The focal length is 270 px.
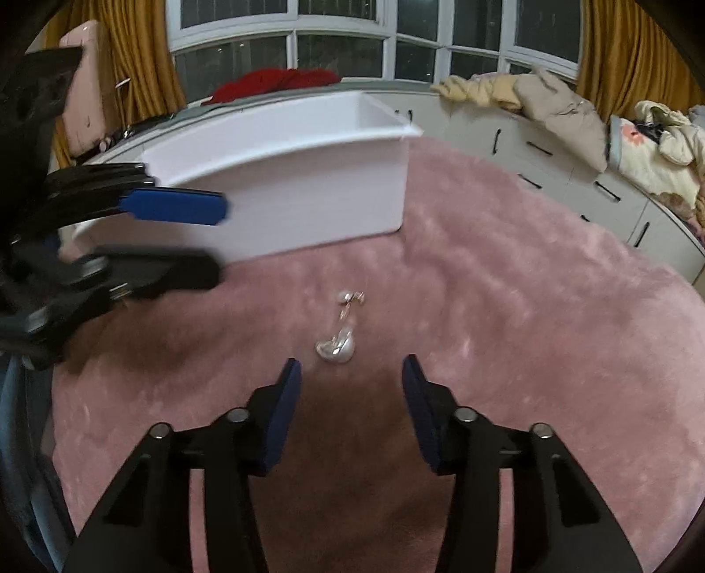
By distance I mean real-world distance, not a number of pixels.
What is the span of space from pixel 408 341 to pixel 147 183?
183 mm

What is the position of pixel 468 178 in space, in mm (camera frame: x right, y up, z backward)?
(136, 134, -277)

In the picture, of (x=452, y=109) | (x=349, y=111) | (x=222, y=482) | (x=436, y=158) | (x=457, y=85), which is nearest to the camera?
(x=222, y=482)

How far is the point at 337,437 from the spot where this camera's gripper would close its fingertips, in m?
0.044

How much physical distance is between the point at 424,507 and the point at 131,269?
0.536ft

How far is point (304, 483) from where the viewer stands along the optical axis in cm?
11.6

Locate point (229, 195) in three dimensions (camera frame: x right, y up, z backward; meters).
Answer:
(-0.088, 0.070, -0.172)

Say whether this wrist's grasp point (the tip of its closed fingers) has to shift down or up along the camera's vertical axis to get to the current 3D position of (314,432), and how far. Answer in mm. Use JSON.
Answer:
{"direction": "down", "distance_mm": 41}

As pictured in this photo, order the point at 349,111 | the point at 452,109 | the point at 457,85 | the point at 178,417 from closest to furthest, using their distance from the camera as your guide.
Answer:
1. the point at 178,417
2. the point at 349,111
3. the point at 457,85
4. the point at 452,109

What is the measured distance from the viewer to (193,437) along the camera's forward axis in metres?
0.065

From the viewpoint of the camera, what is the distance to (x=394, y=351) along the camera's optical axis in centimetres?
16.9

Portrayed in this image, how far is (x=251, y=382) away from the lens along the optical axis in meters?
0.156

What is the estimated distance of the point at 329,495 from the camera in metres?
0.111

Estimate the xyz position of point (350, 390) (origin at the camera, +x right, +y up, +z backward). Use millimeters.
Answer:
(-1, -58, -153)

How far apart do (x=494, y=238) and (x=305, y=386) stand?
196mm

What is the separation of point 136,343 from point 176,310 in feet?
0.156

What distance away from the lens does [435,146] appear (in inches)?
13.33

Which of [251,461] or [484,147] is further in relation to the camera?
[484,147]

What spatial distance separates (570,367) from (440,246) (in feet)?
0.468

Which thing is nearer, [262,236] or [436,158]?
[262,236]

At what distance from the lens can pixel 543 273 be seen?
18.5 cm

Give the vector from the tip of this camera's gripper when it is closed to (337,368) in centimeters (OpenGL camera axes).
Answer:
(-1.1, -1.0, -3.4)

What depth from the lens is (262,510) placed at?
0.338ft

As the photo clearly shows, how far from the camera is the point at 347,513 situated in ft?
0.337

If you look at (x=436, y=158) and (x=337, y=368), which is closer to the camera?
(x=337, y=368)

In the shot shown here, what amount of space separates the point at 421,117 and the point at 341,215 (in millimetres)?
1228

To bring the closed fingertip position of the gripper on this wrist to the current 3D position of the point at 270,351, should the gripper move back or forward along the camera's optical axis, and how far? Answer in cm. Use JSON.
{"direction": "forward", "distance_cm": 4.1}
